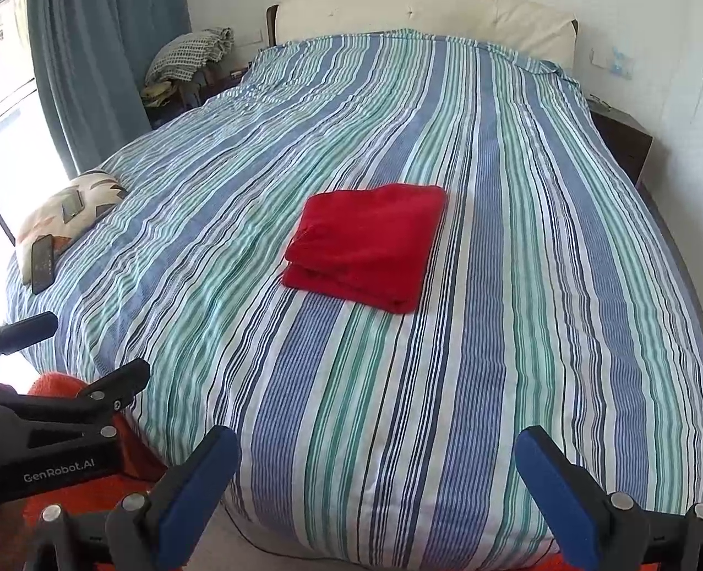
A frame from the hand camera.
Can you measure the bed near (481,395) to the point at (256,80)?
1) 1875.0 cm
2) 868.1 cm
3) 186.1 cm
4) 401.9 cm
3
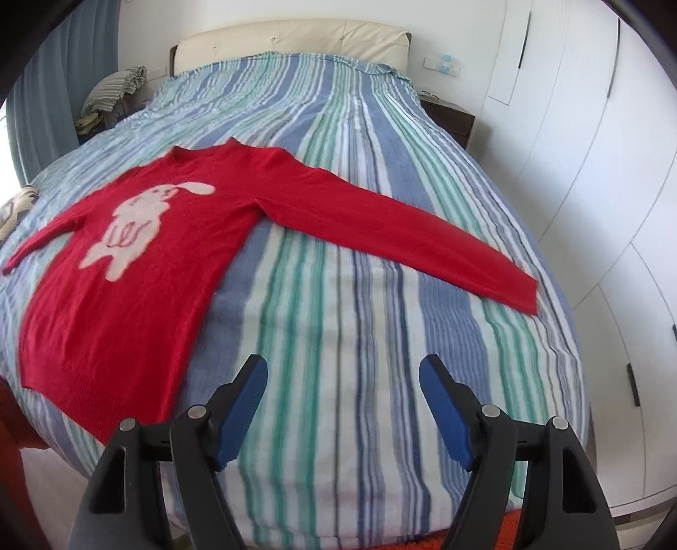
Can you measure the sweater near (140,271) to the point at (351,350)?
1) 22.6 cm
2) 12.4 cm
1
